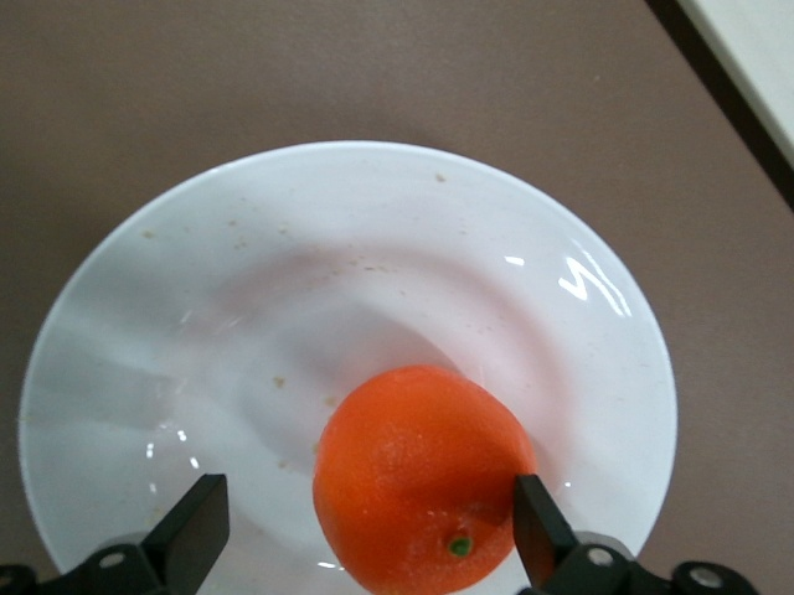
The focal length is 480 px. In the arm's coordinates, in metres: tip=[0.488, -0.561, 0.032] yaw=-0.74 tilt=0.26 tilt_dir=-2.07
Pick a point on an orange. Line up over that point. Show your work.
Orange: at (422, 479)
Going straight down, the gripper lands at: (370, 484)
Error right in the image ≈ 0.014 m
Error up in the image ≈ 0.021 m
Image right, in the arm's axes = (cos(yaw), sin(yaw)) = (cos(-0.74), sin(-0.74)) = (0.738, -0.674)
Image up, in the arm's axes = (-sin(yaw), cos(yaw)) = (0.674, 0.738)
Move = error right × image right + error up × image up = 0.014 × (0.738, -0.674) + 0.021 × (0.674, 0.738) = (0.024, 0.006) m
New position = tip + move = (0.488, -0.561) + (0.024, 0.006) = (0.512, -0.555) m
Distance to move = √(0.024² + 0.006²) = 0.025 m
Lined up before moving (within 0.02 m)? 0.025 ≥ 0.02, so no
